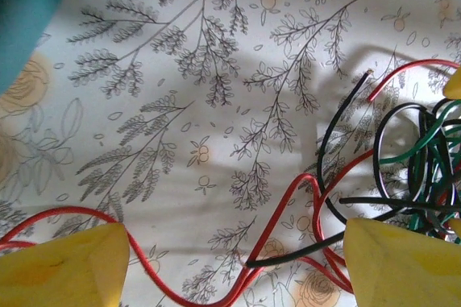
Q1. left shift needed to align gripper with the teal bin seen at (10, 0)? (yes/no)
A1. Yes

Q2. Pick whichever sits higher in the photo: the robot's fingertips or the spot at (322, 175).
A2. The spot at (322, 175)

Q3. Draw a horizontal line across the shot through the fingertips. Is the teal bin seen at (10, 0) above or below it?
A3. Above

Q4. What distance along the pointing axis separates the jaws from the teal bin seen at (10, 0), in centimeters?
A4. 6.2

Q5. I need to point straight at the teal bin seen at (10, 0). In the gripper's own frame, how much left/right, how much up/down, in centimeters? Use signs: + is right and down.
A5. (-8.9, -6.2)

